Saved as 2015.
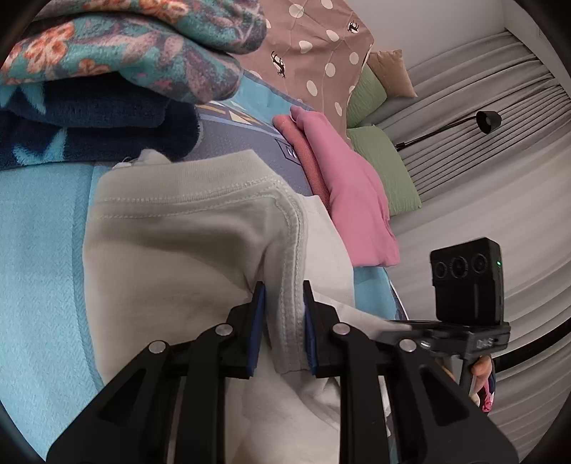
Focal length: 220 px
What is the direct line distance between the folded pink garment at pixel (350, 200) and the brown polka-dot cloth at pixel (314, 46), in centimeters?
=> 79.4 cm
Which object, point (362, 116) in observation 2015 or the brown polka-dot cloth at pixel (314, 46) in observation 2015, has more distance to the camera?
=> point (362, 116) in observation 2015
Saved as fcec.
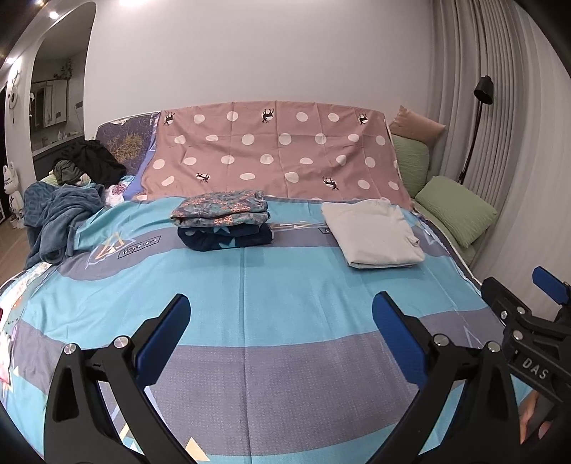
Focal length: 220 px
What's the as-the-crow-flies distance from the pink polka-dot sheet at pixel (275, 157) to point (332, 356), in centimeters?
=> 81.2 cm
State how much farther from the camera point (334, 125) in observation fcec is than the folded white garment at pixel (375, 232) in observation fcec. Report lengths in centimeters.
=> 57.0 cm
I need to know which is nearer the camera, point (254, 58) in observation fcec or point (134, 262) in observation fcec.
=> point (134, 262) in observation fcec
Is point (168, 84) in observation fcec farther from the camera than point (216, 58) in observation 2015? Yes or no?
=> yes
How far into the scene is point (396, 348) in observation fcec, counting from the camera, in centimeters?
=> 7.6 cm
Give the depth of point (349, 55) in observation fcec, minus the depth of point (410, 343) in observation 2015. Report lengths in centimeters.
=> 97.8 cm
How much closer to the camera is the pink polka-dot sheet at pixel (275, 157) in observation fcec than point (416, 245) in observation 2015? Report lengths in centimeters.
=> 21.9 cm
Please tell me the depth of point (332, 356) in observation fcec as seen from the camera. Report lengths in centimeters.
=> 26.0 cm
